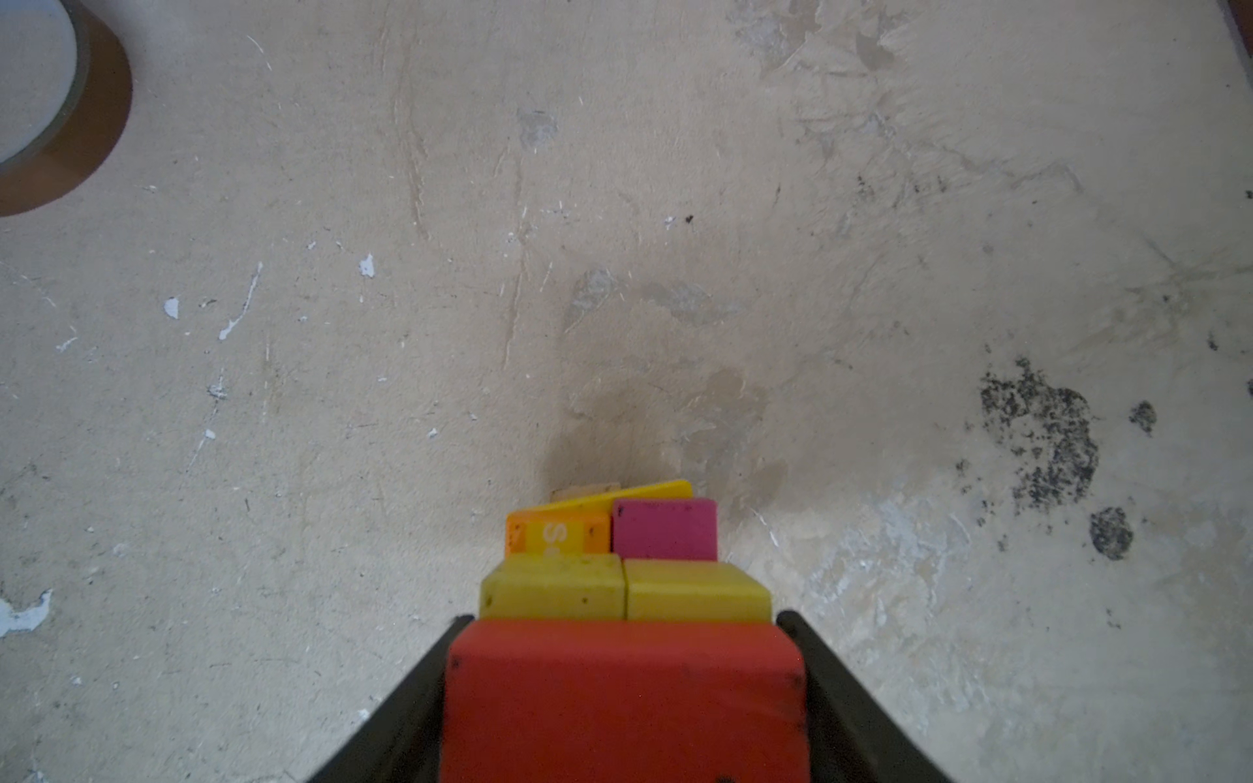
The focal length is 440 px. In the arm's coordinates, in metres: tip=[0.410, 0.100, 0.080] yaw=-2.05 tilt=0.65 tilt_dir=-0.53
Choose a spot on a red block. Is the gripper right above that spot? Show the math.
Red block: at (624, 699)
Going straight down, the gripper lands at: (620, 640)
Offset right in the picture ≈ 0.000 m
Offset up in the picture ≈ 0.000 m
Picture right, in the arm's axes = (cos(yaw), sin(yaw)) = (cos(-2.05), sin(-2.05)) = (-0.461, -0.887)
Picture up, in the arm's axes = (-sin(yaw), cos(yaw)) = (0.887, -0.461)
Move = offset right · picture right + offset up · picture up = 0.000 · (-0.461, -0.887) + 0.000 · (0.887, -0.461) = (0.000, 0.000) m
Goal = tip + move = (0.410, 0.100) + (0.000, 0.000) = (0.410, 0.100) m
Distance to move = √(0.000² + 0.000²) = 0.000 m
Lined up (within 0.02 m)? 0.000 < 0.02, so yes
